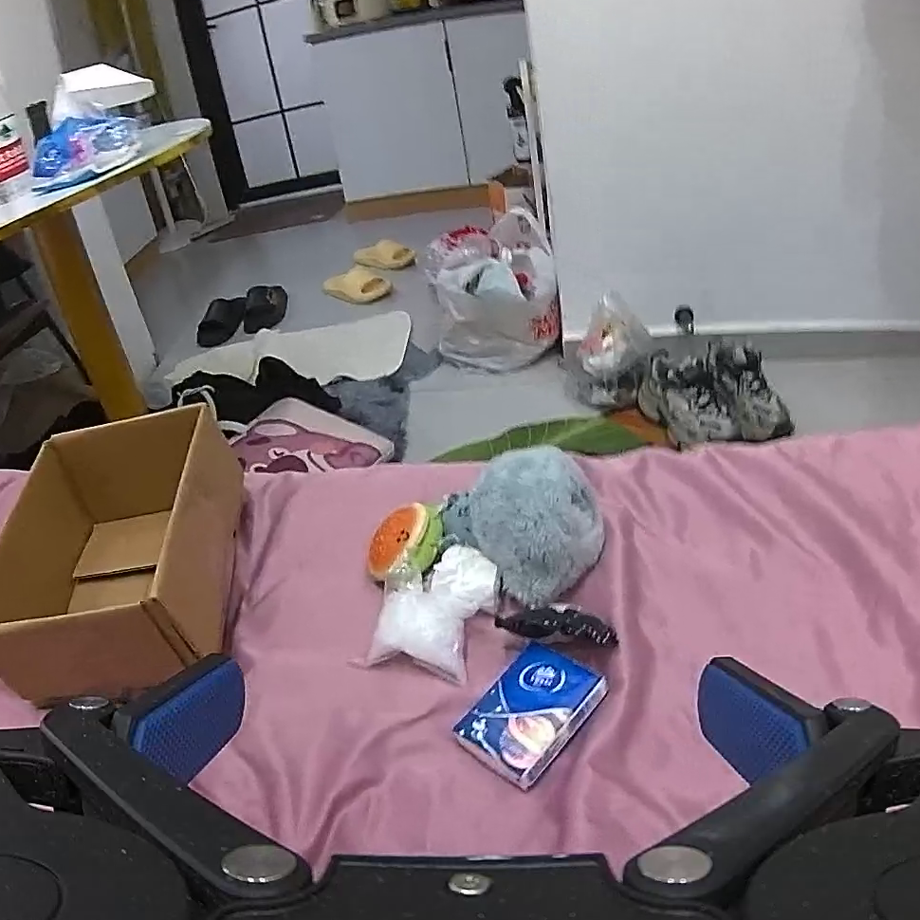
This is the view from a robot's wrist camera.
Viewing this photo on a small screen that starts at the top and scrolls down, which of the grey fluffy plush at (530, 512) or the blue packet at (545, 696) comes into view last?
Answer: The blue packet
Which direction of camera yaw, right or left, would take the cardboard box at (108, 573) farther from the middle of the image?
Answer: Right
Using the usual image convention with the origin at the top-left corner, which has a smaller row index: the blue packet at (545, 696) or the grey fluffy plush?
Answer: The grey fluffy plush
